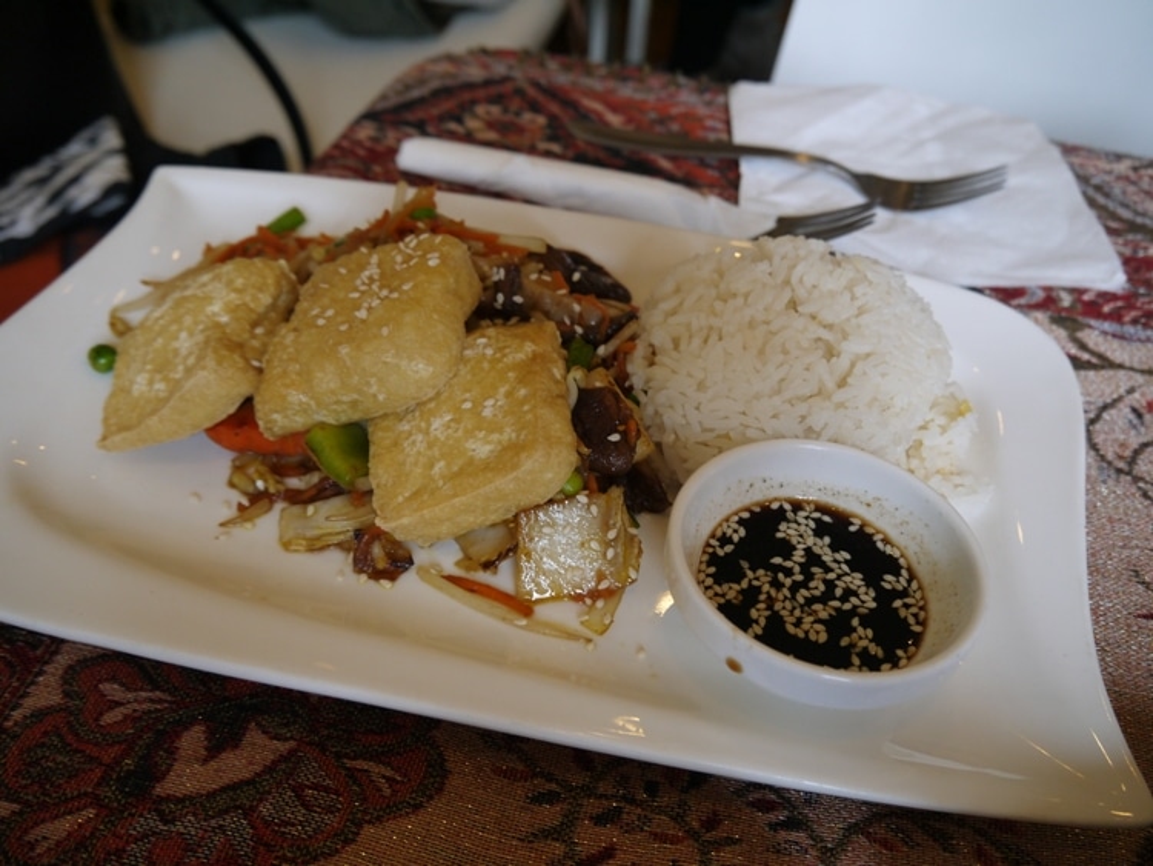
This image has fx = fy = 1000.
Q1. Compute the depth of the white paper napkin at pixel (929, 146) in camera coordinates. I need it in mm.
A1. 443

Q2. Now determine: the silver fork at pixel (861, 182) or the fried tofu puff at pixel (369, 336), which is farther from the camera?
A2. silver fork

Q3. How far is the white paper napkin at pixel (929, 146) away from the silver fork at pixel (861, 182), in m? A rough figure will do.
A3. 0.05

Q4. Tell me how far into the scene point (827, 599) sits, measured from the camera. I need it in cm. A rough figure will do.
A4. 27

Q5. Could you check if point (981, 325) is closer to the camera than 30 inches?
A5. Yes

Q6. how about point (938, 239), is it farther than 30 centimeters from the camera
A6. Yes

